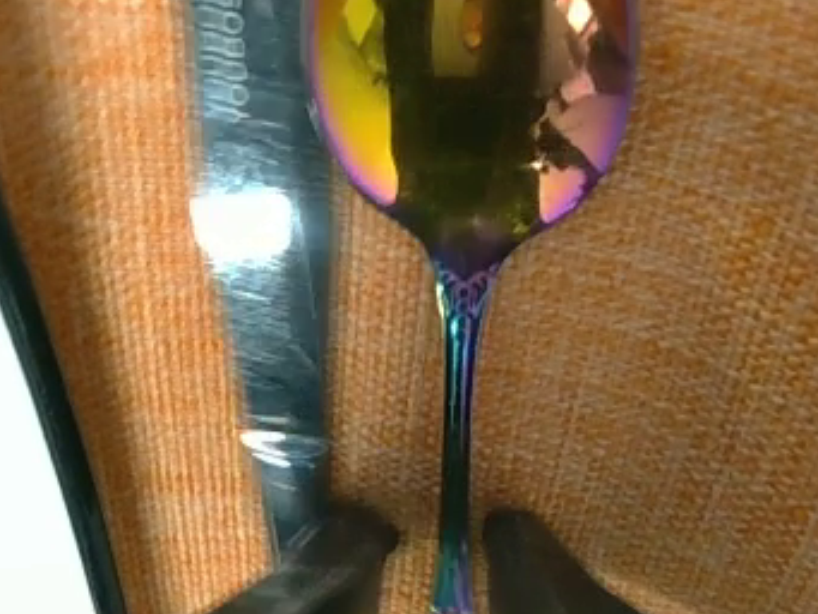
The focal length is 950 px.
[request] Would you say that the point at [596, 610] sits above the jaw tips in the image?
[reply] No
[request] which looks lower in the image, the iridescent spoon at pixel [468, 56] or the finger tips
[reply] The finger tips
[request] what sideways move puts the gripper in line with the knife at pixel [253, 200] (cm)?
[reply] Left 2.2 cm
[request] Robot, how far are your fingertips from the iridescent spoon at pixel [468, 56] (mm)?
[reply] About 79 mm
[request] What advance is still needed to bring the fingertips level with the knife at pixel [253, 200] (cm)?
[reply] About 1.3 cm
